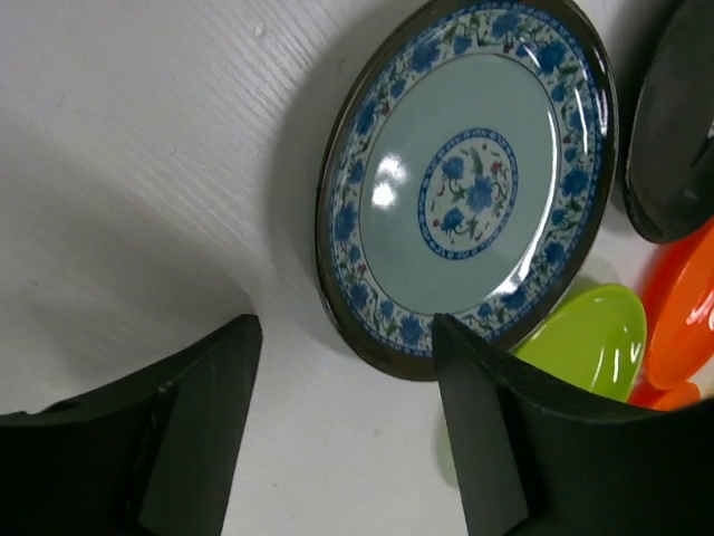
Which of the surface at (36, 198) or the blue-grey patterned round plate at (469, 195) is the shorter distance from the camera? -> The surface at (36, 198), by the look of it.
I want to know how far the surface at (314, 509) is from the camera. -> The depth is 20.2 cm.
farther from camera: the surface at (394, 57) or the surface at (664, 276)? -> The more distant is the surface at (664, 276).
How much extra distance from the camera does the surface at (437, 428) have compared with the surface at (12, 300)? -> It's 11.5 cm deeper.
